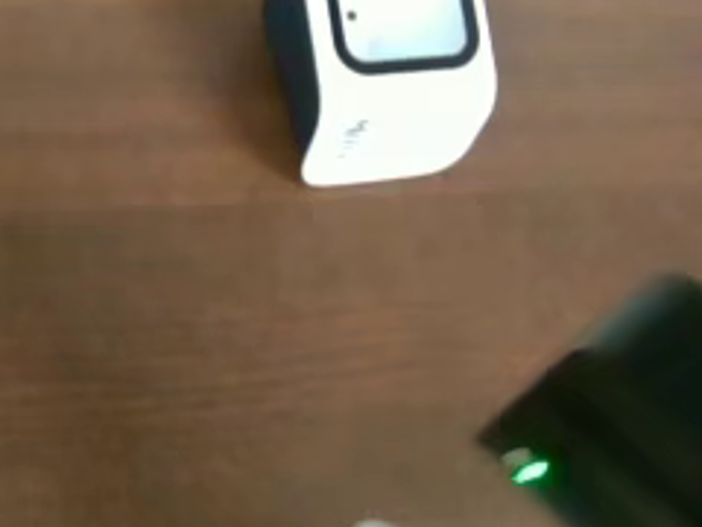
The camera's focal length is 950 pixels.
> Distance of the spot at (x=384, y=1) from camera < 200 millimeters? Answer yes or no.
no
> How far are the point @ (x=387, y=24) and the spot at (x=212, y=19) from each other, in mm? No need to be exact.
109 millimeters
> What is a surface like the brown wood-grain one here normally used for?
A flat surface like this is normally used as a tabletop or a floor.
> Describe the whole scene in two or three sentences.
A brown wood-grain surface fills most of the view. At the top is a white device with dark sides and a dark-framed glossy window, partly cut off by the edge of the photo. A blurry black object with a glowing green light is at the lower right, and a sliver of something pale shows at the bottom edge.
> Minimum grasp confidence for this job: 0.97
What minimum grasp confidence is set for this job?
The minimum grasp confidence is set to 0.97.
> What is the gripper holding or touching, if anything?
Nothing that can be seen
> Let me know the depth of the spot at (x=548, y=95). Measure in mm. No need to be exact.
575 millimeters
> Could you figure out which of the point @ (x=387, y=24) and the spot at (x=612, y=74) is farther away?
the spot at (x=612, y=74)
